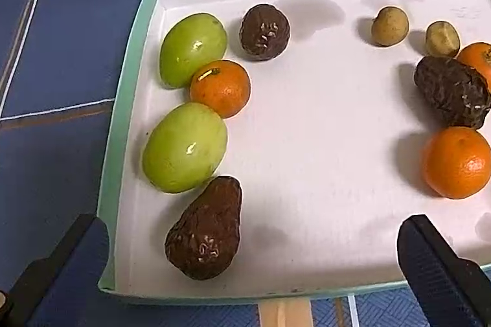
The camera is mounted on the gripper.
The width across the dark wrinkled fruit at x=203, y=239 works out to 3.1 cm.
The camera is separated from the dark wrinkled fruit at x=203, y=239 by 17.3 cm.
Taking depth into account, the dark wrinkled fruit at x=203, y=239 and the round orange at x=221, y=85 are 9.0 cm apart.
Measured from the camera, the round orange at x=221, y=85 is 22.5 cm away.
